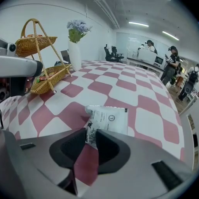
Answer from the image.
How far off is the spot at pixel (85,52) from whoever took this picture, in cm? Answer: Somewhere near 155.6 centimetres.
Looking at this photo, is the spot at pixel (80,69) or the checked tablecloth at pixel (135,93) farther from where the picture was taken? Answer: the spot at pixel (80,69)
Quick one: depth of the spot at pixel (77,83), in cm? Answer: Roughly 23.4 centimetres.
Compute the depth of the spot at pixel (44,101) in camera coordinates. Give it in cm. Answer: It's about 15.4 centimetres away.
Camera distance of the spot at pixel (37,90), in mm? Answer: Looks like 116 millimetres.
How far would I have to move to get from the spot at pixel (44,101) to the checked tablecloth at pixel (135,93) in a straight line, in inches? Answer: Approximately 12.8 inches.
